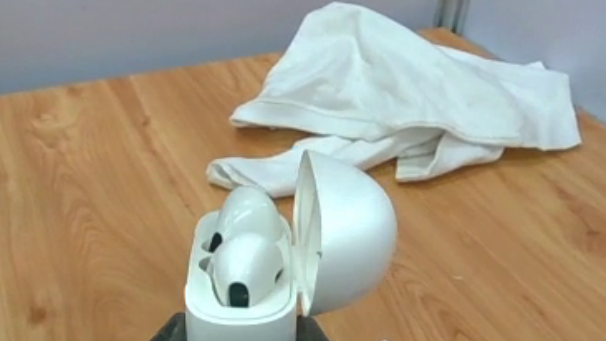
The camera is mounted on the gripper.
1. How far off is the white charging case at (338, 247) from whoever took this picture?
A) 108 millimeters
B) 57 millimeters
A
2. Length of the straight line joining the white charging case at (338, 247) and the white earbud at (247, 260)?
17 millimeters
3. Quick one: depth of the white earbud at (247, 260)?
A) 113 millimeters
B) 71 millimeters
A
